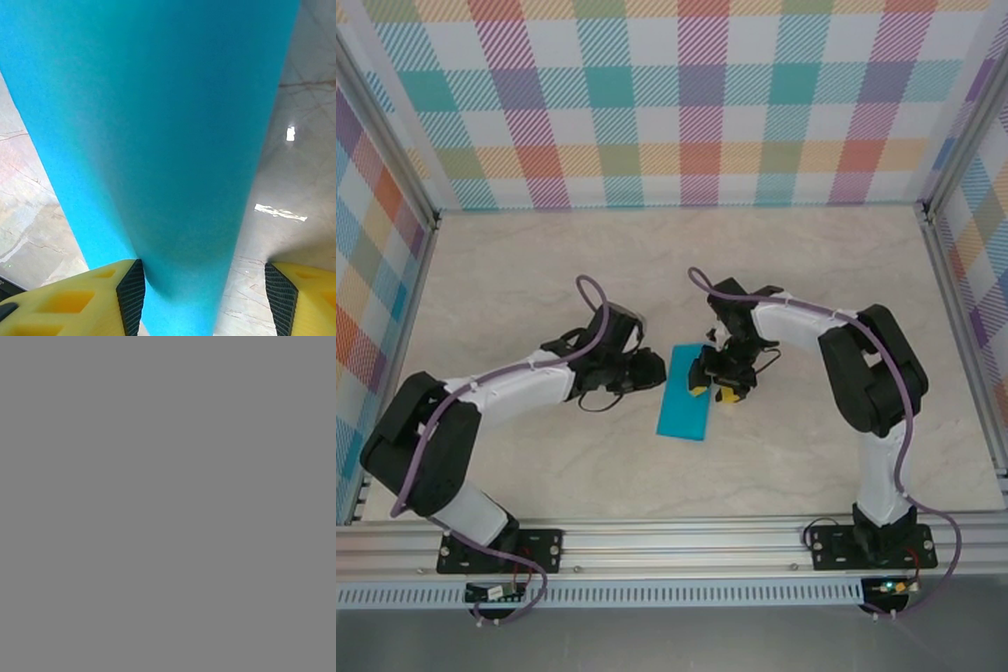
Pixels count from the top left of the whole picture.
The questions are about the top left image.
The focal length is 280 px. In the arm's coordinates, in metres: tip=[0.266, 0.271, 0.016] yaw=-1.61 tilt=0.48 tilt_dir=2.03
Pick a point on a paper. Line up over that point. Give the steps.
Paper: at (157, 126)
Where the gripper would land: (211, 262)
Error right in the picture ≈ -0.013 m
Error up in the picture ≈ 0.052 m
Picture right, in the arm's axes = (cos(yaw), sin(yaw)) = (cos(-1.61), sin(-1.61)) = (-0.039, -0.999)
Picture up, in the arm's axes = (-sin(yaw), cos(yaw)) = (0.999, -0.039)
Move = error right × picture right + error up × picture up = -0.013 × (-0.039, -0.999) + 0.052 × (0.999, -0.039) = (0.052, 0.011) m
New position = tip + move = (0.266, 0.271) + (0.052, 0.011) = (0.318, 0.282) m
Distance to move = √(0.052² + 0.011²) = 0.053 m
Lined up to begin with (within 0.02 m)? 0.053 ≥ 0.02, so no
